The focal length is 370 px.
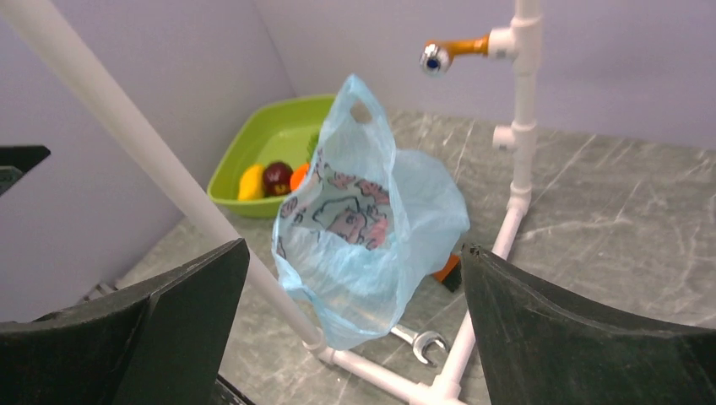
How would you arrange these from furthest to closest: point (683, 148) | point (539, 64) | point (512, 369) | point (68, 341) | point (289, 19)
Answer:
1. point (289, 19)
2. point (683, 148)
3. point (539, 64)
4. point (512, 369)
5. point (68, 341)

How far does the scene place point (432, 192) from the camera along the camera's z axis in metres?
0.566

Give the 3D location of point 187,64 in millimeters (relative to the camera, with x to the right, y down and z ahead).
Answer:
(-412, -317, 844)

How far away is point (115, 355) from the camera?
0.072m

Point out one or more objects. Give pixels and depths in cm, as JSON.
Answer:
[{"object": "wrench", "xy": [417, 340], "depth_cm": 53.1}, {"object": "tray", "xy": [282, 136], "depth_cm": 99.7}, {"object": "bag", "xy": [363, 229], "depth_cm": 69.8}]

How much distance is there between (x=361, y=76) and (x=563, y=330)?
3.056ft

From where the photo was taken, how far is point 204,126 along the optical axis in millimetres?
917

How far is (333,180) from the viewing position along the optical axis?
64.4 centimetres

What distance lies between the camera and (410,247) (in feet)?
1.582

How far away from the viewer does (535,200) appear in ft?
2.106

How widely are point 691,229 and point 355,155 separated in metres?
0.517

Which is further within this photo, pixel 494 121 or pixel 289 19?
pixel 289 19

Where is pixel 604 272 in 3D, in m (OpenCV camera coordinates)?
(0.348, 0.103, 0.527)

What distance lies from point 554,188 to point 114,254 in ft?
3.022

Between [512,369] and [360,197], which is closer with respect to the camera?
[512,369]

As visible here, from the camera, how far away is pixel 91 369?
0.065 m

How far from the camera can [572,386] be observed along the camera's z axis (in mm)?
67

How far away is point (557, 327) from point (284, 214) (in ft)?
1.856
